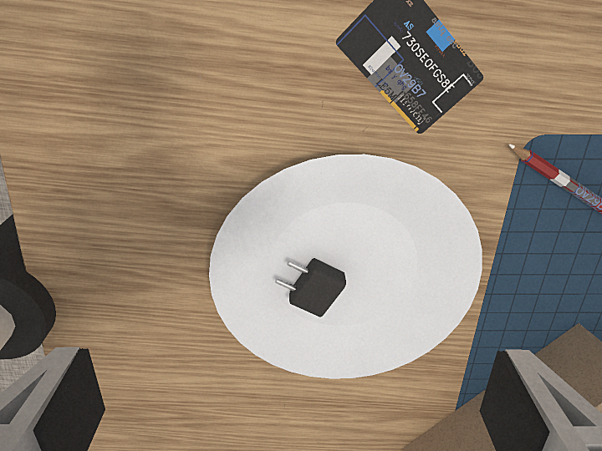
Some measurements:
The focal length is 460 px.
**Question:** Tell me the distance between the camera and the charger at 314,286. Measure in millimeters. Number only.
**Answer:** 350

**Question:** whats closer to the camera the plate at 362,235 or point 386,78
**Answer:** point 386,78

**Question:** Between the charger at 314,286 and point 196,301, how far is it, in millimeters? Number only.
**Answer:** 105

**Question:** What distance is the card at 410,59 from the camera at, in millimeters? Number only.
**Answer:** 293

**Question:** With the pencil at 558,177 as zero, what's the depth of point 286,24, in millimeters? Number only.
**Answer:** -43

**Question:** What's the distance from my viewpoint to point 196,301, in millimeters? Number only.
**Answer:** 385

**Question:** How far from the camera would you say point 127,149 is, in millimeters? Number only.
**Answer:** 319

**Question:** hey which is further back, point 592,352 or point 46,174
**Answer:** point 592,352

